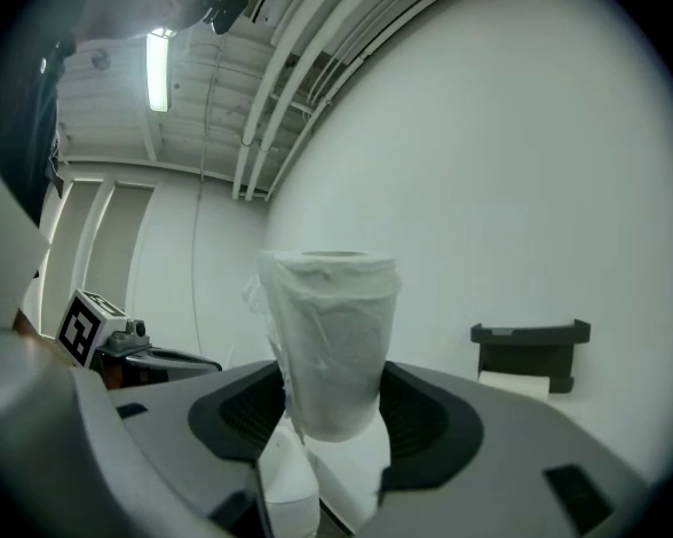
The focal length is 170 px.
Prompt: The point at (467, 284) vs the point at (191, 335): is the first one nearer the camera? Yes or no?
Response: yes

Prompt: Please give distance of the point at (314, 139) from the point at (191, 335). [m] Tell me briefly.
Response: The distance from the point at (314, 139) to the point at (191, 335) is 2.31 m.

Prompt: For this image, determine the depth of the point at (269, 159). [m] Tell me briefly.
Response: In camera coordinates, the point at (269, 159) has a depth of 1.85 m.

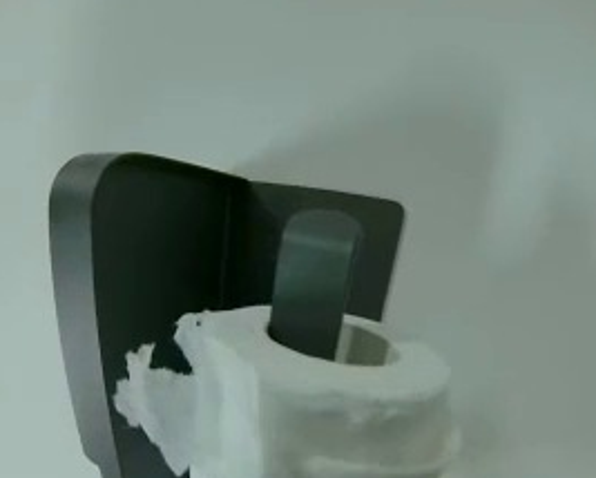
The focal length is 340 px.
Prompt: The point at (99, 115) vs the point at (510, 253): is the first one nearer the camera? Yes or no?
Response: no

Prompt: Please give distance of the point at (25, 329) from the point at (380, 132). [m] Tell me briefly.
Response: The distance from the point at (25, 329) to the point at (380, 132) is 0.33 m.

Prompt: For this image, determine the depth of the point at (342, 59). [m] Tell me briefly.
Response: In camera coordinates, the point at (342, 59) has a depth of 0.16 m.

